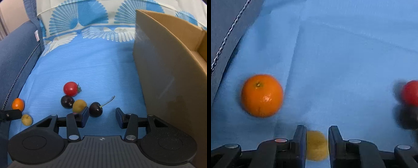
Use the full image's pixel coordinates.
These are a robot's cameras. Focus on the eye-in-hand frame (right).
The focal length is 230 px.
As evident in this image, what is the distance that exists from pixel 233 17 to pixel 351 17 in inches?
6.14

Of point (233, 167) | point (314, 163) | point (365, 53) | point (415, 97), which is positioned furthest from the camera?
point (365, 53)

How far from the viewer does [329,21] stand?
0.923 ft

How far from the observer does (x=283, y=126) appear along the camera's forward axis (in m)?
0.211

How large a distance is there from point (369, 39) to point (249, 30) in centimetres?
15.0

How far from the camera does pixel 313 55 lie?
10.01 inches

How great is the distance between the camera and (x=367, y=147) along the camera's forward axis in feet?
0.324

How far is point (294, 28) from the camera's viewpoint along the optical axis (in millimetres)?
268

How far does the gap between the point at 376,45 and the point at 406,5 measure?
11.6 centimetres

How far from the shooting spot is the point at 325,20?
11.04 inches

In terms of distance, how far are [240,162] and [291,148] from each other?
1.09 inches

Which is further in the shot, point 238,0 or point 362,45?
point 362,45

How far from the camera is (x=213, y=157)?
0.084 meters

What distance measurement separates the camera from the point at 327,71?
246 millimetres

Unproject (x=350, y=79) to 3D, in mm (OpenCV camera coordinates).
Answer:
(39, -5, 247)

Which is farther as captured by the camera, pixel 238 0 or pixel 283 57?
pixel 283 57

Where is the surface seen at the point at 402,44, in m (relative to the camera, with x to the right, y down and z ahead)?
(0.119, -0.053, 0.288)
